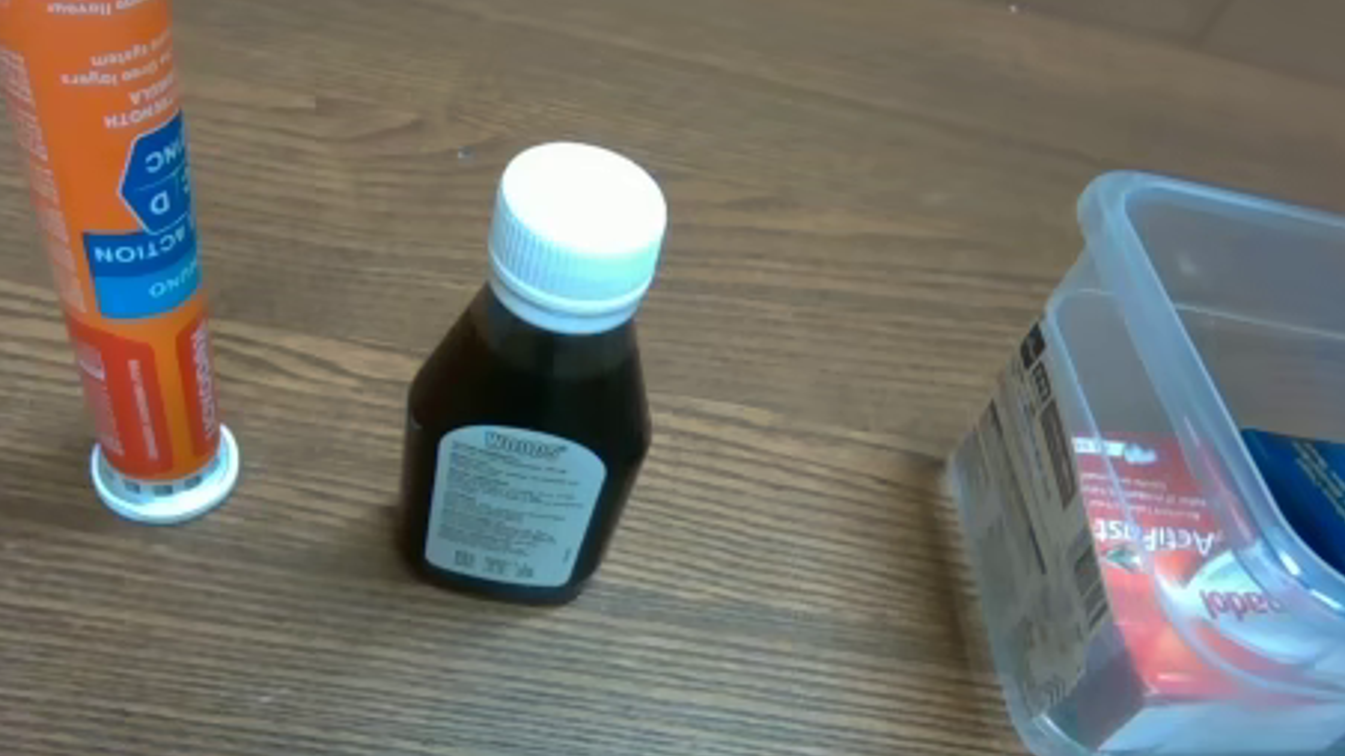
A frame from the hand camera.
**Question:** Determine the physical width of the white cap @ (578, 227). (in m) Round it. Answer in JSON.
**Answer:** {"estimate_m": 0.03}

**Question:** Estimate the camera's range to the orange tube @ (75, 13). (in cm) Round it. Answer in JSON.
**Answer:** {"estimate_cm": 14}

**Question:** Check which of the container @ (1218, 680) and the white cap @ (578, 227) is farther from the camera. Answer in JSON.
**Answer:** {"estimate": "container"}

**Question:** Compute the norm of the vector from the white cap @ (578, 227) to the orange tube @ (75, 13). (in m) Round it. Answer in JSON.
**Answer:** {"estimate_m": 0.08}

